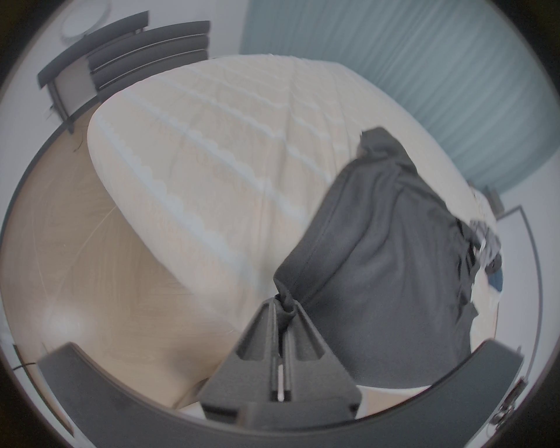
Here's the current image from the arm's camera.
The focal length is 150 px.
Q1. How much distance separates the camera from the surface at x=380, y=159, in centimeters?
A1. 20.4

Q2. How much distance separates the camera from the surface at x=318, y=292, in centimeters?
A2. 12.3

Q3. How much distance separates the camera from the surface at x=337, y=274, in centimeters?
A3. 13.1

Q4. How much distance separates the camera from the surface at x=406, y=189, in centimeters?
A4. 20.5

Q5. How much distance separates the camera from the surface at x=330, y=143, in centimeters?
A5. 21.5

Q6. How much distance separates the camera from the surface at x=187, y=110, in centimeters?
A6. 17.4

